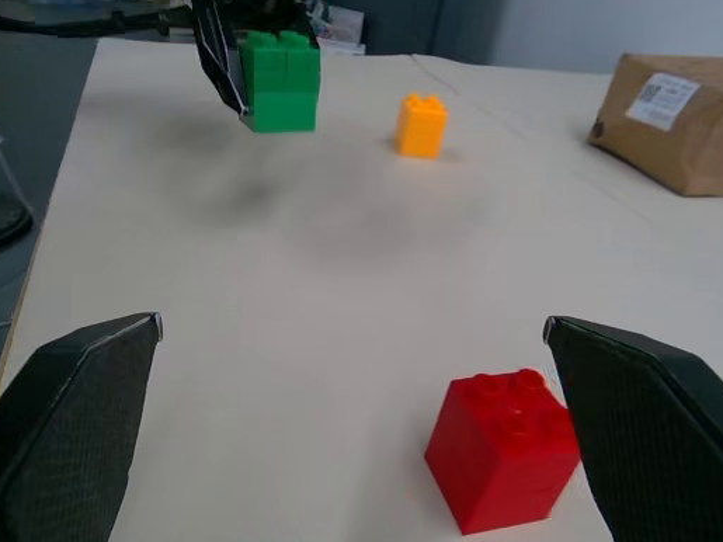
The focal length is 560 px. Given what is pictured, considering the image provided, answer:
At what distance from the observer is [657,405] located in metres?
0.072

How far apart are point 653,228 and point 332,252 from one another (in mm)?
241

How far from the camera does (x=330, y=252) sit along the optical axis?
298 millimetres

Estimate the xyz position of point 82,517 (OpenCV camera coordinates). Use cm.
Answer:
(-3.4, 3.0, 6.4)

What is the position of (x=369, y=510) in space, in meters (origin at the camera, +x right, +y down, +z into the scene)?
(0.003, 0.074, 0.169)

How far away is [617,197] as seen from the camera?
1.444 feet

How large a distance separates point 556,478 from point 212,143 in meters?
0.325

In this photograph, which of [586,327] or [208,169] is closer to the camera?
[586,327]

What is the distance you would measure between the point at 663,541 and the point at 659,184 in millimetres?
477

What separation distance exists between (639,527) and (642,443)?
11 millimetres

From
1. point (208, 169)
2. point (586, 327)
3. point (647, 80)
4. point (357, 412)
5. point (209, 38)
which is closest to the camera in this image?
point (586, 327)

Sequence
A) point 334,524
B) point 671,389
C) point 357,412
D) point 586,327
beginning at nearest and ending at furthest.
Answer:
1. point 671,389
2. point 586,327
3. point 334,524
4. point 357,412

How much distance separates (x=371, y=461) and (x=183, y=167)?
0.818 ft

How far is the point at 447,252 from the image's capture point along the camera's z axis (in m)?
0.320

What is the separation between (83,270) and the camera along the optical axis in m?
0.254

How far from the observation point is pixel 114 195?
1.035ft

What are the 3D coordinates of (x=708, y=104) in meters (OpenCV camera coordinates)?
(0.265, -0.127, 0.448)

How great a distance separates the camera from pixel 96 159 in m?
0.351

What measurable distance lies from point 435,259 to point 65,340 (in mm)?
251

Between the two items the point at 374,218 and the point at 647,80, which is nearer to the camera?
the point at 374,218

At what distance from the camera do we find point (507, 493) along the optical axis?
0.526 feet

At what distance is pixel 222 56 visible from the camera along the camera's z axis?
11.10 inches

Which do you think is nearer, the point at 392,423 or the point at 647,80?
the point at 392,423
